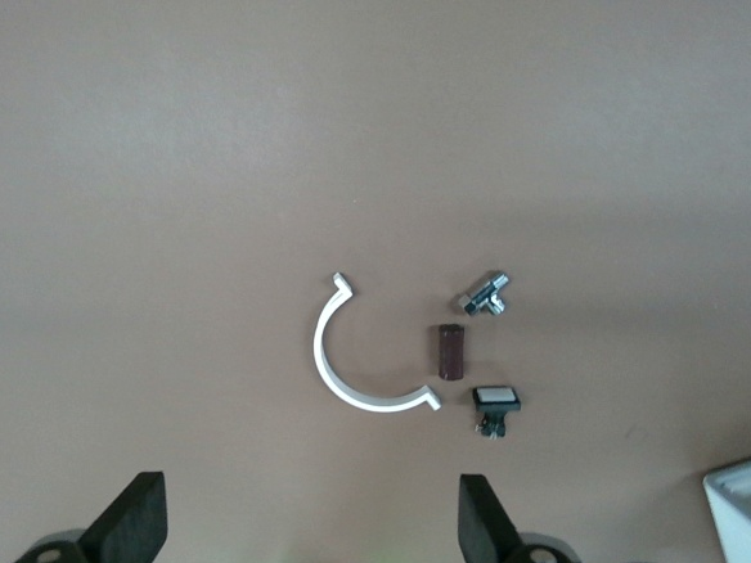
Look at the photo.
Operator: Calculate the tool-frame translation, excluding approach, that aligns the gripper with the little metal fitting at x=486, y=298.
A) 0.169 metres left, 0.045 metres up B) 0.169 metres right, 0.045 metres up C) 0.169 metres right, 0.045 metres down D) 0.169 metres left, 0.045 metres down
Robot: B
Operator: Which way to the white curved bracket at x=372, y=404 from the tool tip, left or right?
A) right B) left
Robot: A
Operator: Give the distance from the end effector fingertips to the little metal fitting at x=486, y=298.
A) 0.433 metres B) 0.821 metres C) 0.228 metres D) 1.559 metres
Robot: A
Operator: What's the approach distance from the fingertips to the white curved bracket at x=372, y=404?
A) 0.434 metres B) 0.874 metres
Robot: A
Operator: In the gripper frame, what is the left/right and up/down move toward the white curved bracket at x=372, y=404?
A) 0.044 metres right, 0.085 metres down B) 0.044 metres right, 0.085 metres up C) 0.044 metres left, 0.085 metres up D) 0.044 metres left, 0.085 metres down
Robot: A
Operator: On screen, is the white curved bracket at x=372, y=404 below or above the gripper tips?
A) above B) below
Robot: A
